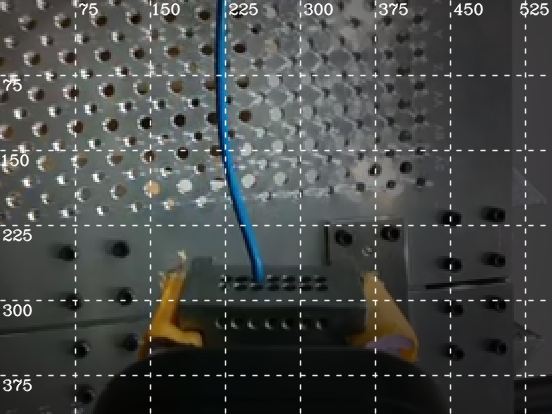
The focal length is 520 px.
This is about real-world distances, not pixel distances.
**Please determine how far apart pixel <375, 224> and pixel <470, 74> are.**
Taking depth into account, pixel <375, 224> and pixel <470, 74> are 11.1 cm apart.

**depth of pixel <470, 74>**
Pixel <470, 74> sits 33.3 cm from the camera.

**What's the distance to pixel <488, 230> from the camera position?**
The depth at pixel <488, 230> is 34.5 cm.

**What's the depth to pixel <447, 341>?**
Seen from the camera, pixel <447, 341> lies at a depth of 35.0 cm.

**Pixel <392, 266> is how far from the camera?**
The z-distance from the camera to pixel <392, 266> is 33.4 cm.

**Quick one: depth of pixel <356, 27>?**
Pixel <356, 27> is at a depth of 32.1 cm.

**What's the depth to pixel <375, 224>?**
The estimated depth of pixel <375, 224> from the camera is 33.0 cm.

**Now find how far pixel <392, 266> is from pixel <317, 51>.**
From pixel <317, 51> to pixel <392, 266> it is 14.2 cm.

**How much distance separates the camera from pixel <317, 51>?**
In camera coordinates, pixel <317, 51> has a depth of 31.9 cm.

